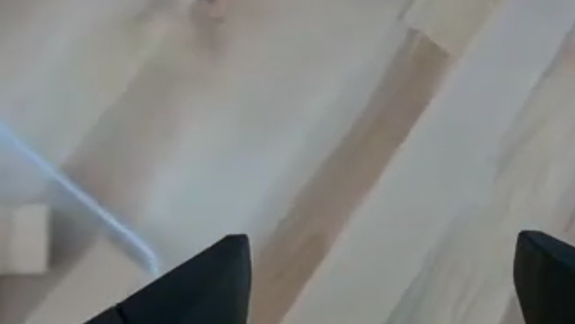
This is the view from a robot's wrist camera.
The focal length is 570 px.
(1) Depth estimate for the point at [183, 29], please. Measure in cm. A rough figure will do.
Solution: 30
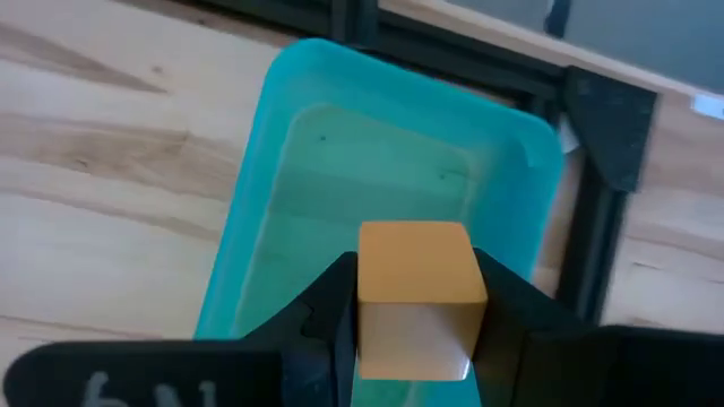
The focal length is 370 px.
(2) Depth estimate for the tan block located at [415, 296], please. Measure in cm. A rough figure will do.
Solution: 8
